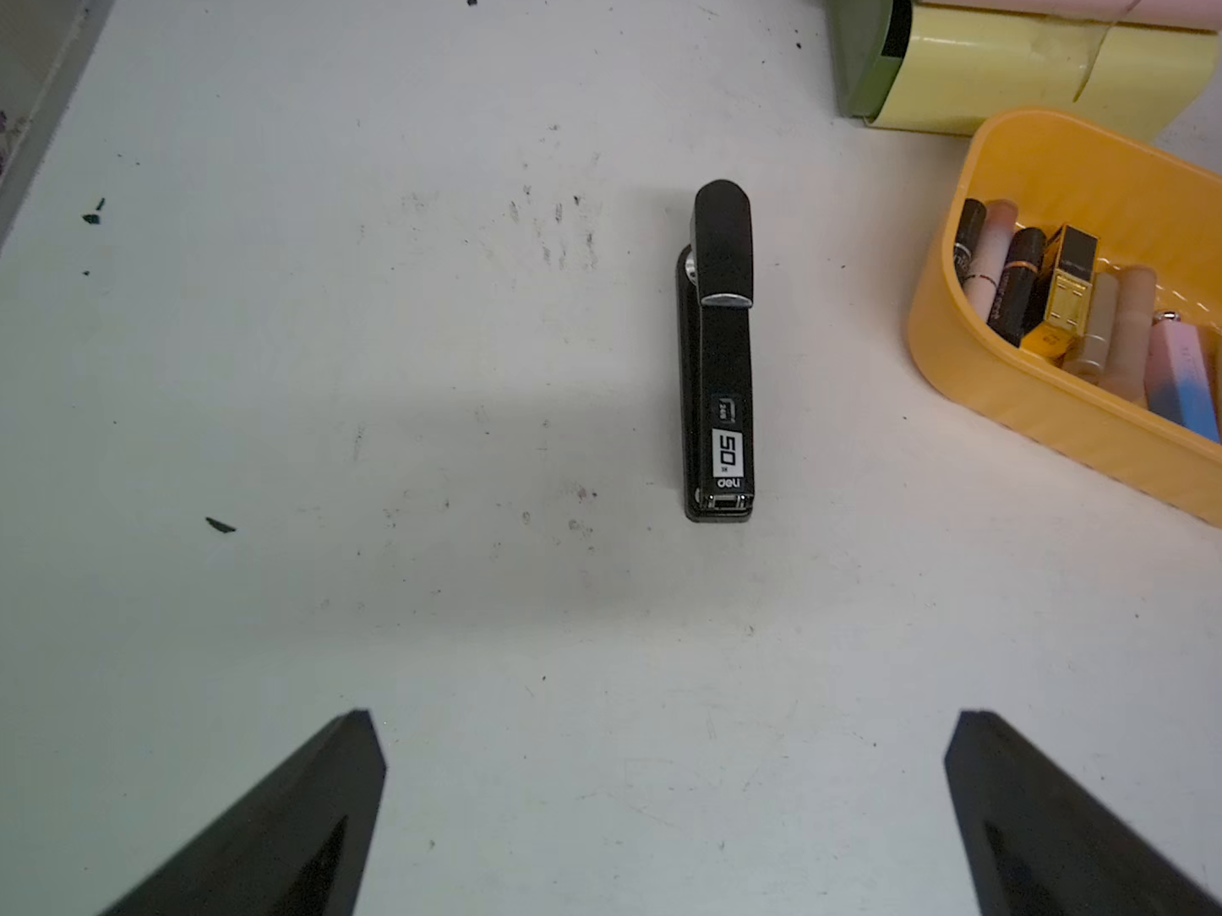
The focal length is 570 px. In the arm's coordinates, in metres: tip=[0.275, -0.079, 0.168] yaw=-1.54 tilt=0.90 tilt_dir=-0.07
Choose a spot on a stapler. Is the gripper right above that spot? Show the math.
Stapler: pixel (720, 352)
Going straight down, the gripper lands at: (640, 714)
Offset right in the image: about 0.030 m
Offset up in the image: about 0.137 m
Image right, in the arm's axes = (cos(yaw), sin(yaw)) = (cos(-1.54), sin(-1.54)) = (0.031, -1.000)
Image up, in the arm's axes = (-sin(yaw), cos(yaw)) = (1.000, 0.031)
Move = offset right * image right + offset up * image up = 0.030 * (0.031, -1.000) + 0.137 * (1.000, 0.031) = (0.138, -0.026) m
New position = tip + move = (0.275, -0.079) + (0.138, -0.026) = (0.413, -0.105) m
Length of the move = sqrt(0.138^2 + (-0.026)^2) = 0.140 m
Lined up (within 0.02 m)? 0.140 >= 0.02, so no
